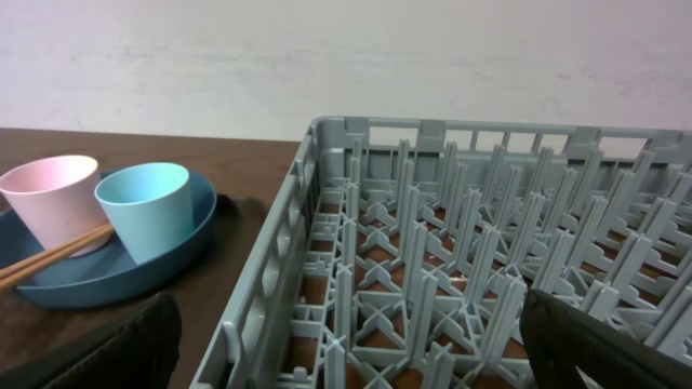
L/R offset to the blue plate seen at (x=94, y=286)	Left: 192 mm
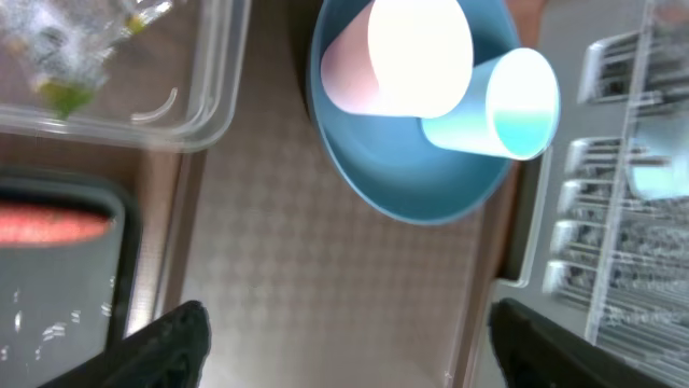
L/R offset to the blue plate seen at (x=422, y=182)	Right: 65 mm
